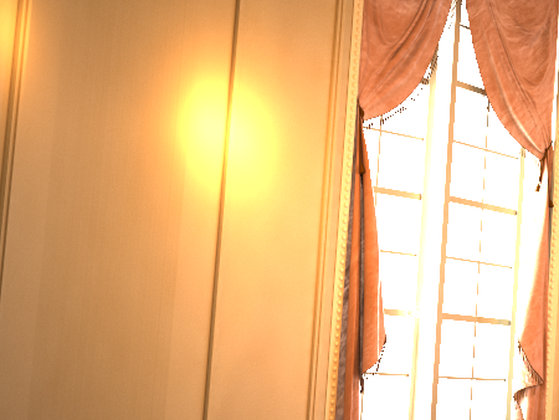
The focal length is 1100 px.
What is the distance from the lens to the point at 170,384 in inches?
173

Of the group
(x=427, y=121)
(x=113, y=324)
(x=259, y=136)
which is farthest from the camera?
(x=427, y=121)

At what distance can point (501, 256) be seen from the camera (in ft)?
19.7

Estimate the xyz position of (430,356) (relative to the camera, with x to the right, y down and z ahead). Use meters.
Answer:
(0.78, 0.76, 5.64)

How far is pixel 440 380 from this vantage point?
18.6 feet

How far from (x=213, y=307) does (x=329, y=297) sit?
0.75 m

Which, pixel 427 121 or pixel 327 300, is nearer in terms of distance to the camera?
pixel 327 300

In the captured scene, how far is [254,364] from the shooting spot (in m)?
4.82

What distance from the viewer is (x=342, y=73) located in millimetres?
5292

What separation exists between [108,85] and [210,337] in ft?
3.79

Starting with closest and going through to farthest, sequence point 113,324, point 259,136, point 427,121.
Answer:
point 113,324 → point 259,136 → point 427,121

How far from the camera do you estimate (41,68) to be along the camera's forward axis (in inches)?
143

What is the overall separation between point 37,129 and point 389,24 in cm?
236

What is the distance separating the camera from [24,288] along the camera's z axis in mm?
3572

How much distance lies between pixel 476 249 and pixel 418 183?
1.61 feet

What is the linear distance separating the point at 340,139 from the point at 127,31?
4.67 feet

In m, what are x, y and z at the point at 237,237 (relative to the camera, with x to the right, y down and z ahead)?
(-0.17, 0.12, 4.76)

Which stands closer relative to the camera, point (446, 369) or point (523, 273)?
point (446, 369)

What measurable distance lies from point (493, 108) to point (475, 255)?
0.80 metres

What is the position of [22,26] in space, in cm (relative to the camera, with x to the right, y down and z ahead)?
(-76, -55, 349)

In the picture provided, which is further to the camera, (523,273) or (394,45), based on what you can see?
(523,273)

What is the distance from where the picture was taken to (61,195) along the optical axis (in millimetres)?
3780

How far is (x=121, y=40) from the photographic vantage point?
13.5 ft
